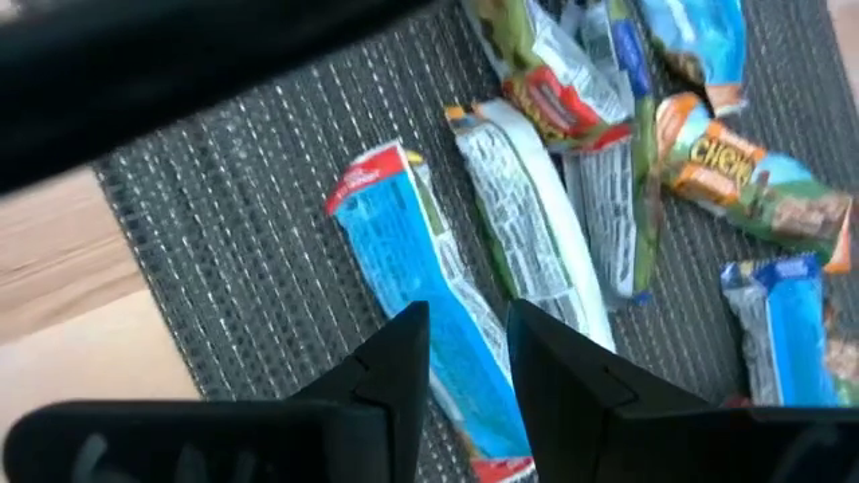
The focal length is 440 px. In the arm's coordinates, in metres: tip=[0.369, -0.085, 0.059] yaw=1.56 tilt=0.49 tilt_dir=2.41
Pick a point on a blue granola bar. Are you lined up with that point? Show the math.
Blue granola bar: at (418, 290)
Where the gripper would land: (406, 297)
Error right in the image ≈ 0.000 m
Error up in the image ≈ 0.004 m
Image right, in the arm's axes = (cos(yaw), sin(yaw)) = (cos(1.56), sin(1.56)) = (0.011, 1.000)
Image up, in the arm's axes = (-sin(yaw), cos(yaw)) = (-1.000, 0.011)
Move = error right * image right + error up * image up = 0.000 * (0.011, 1.000) + 0.004 * (-1.000, 0.011) = (-0.004, 0.000) m
Goal = tip + move = (0.369, -0.085) + (-0.004, 0.000) = (0.365, -0.085) m
Distance to move = sqrt((-0.004)^2 + 0.000^2) = 0.004 m
Lined up (within 0.02 m)? 0.004 < 0.02, so yes
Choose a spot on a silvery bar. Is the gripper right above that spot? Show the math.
Silvery bar: at (528, 220)
Where the gripper would land: (406, 297)
Error right in the image ≈ 0.042 m
Error up in the image ≈ 0.029 m
Image right, in the arm's axes = (cos(yaw), sin(yaw)) = (cos(1.56), sin(1.56)) = (0.011, 1.000)
Image up, in the arm's axes = (-sin(yaw), cos(yaw)) = (-1.000, 0.011)
Move = error right * image right + error up * image up = 0.042 * (0.011, 1.000) + 0.029 * (-1.000, 0.011) = (-0.029, 0.042) m
Goal = tip + move = (0.369, -0.085) + (-0.029, 0.042) = (0.340, -0.043) m
Distance to move = sqrt((-0.029)^2 + 0.042^2) = 0.051 m
Lined up (within 0.02 m)? 0.051 >= 0.02, so no
